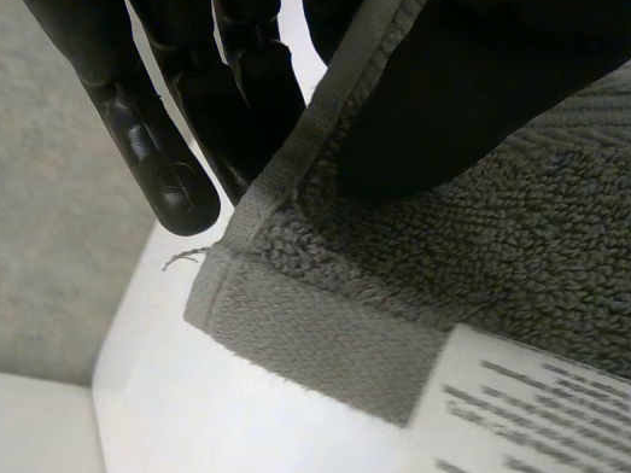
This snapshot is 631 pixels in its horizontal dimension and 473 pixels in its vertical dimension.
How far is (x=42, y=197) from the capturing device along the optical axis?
0.566 meters

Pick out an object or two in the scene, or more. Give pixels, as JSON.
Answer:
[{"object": "white printed label", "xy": [555, 430]}]

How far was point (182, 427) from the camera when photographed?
1.223 feet

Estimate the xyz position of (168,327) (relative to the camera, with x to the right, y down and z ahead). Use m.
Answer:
(-0.146, 0.091, 0.472)

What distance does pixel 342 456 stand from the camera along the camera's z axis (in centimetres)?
22.2

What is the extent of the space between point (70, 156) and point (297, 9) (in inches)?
12.67

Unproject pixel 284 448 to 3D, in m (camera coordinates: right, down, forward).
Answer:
(-0.017, 0.116, 0.260)

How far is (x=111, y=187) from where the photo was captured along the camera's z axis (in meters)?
0.601

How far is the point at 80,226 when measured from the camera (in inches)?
23.36

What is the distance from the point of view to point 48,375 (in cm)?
61.6

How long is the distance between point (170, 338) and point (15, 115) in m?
0.321

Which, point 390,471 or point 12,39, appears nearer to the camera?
point 390,471

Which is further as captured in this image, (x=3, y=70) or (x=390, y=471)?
(x=3, y=70)

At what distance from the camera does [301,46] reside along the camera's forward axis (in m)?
0.442

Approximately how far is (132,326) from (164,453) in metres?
0.218

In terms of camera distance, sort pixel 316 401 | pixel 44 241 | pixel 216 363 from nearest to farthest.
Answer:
pixel 316 401, pixel 216 363, pixel 44 241

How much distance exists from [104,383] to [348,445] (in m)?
0.457

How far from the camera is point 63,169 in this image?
56.9cm
